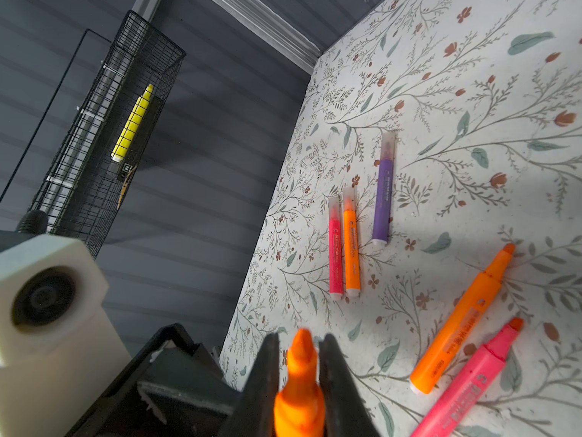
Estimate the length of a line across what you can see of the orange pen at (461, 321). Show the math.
True span ~ 12.3 cm
Edges: (414, 391), (514, 245)
Span in pixels = sqrt((514 - 414)**2 + (391 - 245)**2) = 177 px
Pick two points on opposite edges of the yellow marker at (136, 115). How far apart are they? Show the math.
True span ~ 12.4 cm
Edges: (115, 161), (151, 84)
Span in pixels = sqrt((151 - 115)**2 + (161 - 84)**2) = 85 px
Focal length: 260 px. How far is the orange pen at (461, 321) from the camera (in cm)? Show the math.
Distance from the camera = focal length * true span / span in pixels = 260 * 12.3 / 177 = 18.1 cm
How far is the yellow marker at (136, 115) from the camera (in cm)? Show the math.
Distance from the camera = focal length * true span / span in pixels = 260 * 12.4 / 85 = 37.9 cm
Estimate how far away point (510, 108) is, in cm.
21.0
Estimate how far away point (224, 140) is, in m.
0.600
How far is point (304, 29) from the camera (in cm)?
63.7
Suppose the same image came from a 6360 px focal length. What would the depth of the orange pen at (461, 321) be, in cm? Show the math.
Distance from the camera = focal length * true span / span in pixels = 6360 * 12.3 / 177 = 442.0 cm
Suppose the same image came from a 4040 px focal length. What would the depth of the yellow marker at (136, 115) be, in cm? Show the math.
Distance from the camera = focal length * true span / span in pixels = 4040 * 12.4 / 85 = 589.4 cm
